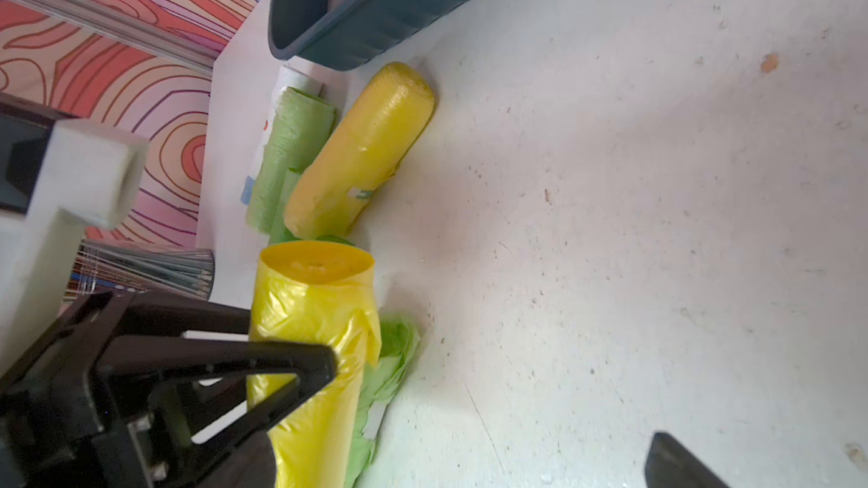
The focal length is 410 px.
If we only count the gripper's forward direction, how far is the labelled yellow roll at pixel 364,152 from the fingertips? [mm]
232 millimeters from the fingertips.
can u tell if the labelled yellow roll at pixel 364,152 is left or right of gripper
Confirmed: left.
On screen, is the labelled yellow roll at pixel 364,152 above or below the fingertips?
The labelled yellow roll at pixel 364,152 appears above the fingertips in the image.
